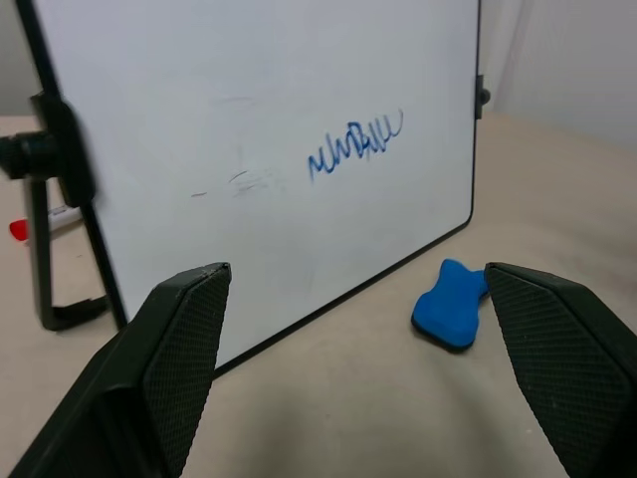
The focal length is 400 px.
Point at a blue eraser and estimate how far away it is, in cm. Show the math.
Position in the image: (445, 311)
Opposite edges: (423, 294), (477, 313)
Size in pixels = sqrt((477 - 423)**2 + (313 - 294)**2) = 57 px
Physical size ~ 2.9 cm
Distance = focal length * physical size / size in pixels = 400 * 2.9 / 57 = 20.4 cm
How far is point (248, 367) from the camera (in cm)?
18.5
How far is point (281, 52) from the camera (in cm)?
16.5
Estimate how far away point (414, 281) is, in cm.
25.3
